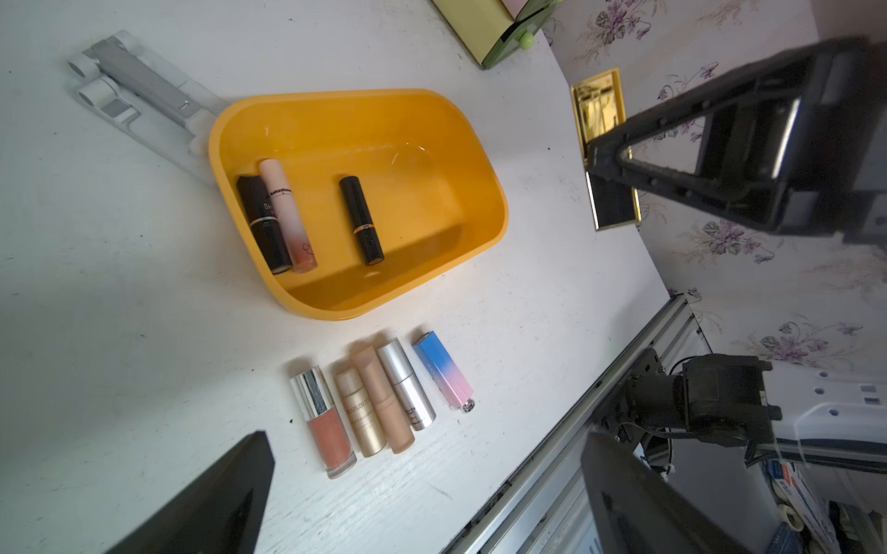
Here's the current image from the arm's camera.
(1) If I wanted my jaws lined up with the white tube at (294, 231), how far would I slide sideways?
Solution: 12 cm left
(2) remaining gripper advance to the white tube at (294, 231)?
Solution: 18 cm
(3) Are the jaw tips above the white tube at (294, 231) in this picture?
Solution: no
